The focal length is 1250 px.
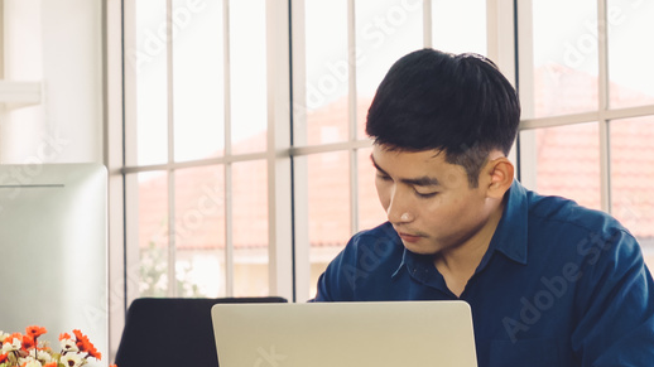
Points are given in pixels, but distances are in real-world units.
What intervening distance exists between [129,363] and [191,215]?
8.71 ft

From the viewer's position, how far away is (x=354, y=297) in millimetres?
2132

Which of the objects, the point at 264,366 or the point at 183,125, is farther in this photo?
the point at 183,125

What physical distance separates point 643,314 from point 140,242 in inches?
158

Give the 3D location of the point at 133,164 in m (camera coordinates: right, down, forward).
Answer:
(-0.89, -0.09, 5.66)

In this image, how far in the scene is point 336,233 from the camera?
15.9ft

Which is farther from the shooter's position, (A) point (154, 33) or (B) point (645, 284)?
(A) point (154, 33)

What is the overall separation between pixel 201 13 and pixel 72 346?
3.81 metres

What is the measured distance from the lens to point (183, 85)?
544 cm

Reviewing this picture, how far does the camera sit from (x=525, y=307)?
193 centimetres

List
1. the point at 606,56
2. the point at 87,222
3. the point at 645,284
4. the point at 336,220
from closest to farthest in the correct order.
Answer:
the point at 645,284
the point at 87,222
the point at 606,56
the point at 336,220

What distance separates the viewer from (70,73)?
18.4 feet

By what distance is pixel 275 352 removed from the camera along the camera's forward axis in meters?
1.51

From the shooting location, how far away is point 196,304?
2.74 meters

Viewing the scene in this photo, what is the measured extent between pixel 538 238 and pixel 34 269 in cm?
102

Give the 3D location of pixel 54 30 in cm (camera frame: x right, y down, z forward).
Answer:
(-123, -69, 556)

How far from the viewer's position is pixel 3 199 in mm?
2439

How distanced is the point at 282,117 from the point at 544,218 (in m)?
3.01

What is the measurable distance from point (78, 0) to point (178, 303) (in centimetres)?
321

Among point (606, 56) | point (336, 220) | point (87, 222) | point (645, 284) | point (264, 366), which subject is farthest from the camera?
point (336, 220)

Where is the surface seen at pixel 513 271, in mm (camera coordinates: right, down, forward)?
(290, 138, 1959)

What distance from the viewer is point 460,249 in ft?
6.61
